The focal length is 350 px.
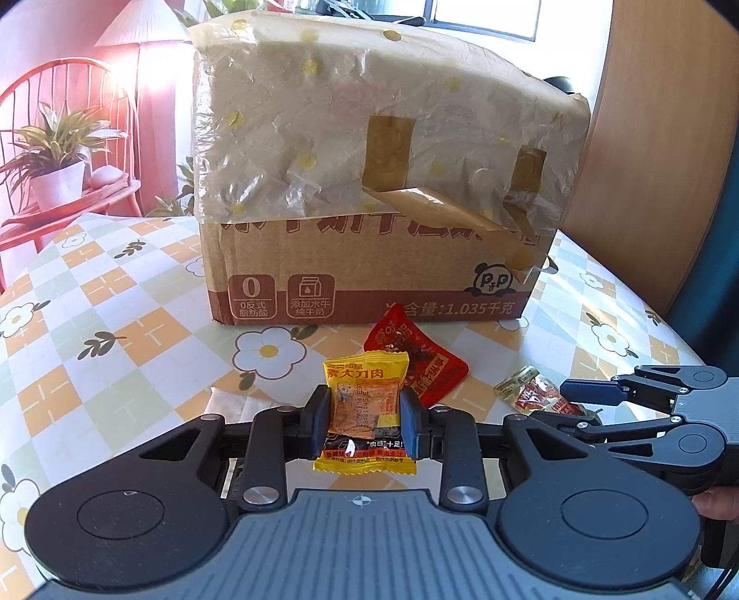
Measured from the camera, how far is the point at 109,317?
10.11 inches

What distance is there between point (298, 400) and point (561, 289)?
35.7 centimetres

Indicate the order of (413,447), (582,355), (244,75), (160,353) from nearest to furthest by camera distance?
(413,447) < (244,75) < (160,353) < (582,355)

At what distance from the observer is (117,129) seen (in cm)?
55.4

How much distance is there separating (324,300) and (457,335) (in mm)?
122

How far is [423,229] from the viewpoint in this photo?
242 mm

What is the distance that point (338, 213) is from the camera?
21.8 cm

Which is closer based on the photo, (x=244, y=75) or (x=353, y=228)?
(x=244, y=75)

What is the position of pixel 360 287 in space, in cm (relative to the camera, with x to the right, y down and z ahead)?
(-0.2, -2.0, 26.5)

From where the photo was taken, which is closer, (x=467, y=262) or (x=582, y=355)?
(x=467, y=262)

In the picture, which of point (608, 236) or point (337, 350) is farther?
point (608, 236)

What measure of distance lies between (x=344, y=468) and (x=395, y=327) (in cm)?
15.3

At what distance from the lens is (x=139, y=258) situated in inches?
13.24

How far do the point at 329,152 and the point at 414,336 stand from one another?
0.520ft

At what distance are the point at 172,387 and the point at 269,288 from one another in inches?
4.06

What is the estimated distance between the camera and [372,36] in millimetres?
148

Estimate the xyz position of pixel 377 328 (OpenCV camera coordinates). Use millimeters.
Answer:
(10, 12, 260)

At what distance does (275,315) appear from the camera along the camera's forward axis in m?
0.267

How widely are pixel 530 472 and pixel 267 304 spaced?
0.228m

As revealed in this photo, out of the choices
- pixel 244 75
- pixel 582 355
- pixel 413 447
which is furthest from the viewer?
pixel 582 355

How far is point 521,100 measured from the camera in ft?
0.605

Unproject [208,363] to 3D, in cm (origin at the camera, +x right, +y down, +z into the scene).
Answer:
(-11.6, 3.7, 23.9)

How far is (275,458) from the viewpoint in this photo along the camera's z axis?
0.248 feet
